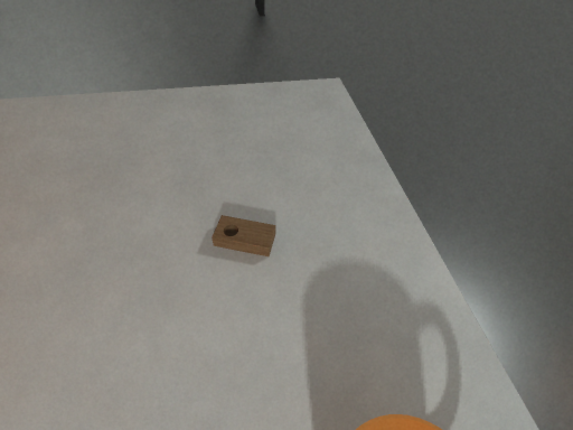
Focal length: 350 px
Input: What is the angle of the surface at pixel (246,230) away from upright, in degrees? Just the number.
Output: 90
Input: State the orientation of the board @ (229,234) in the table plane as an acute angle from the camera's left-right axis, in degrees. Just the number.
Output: 12
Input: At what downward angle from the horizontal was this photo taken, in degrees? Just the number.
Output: 49
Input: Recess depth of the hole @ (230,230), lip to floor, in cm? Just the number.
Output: 0.9
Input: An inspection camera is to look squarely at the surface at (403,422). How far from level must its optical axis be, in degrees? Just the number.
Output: 4
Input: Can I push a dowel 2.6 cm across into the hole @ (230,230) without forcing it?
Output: no
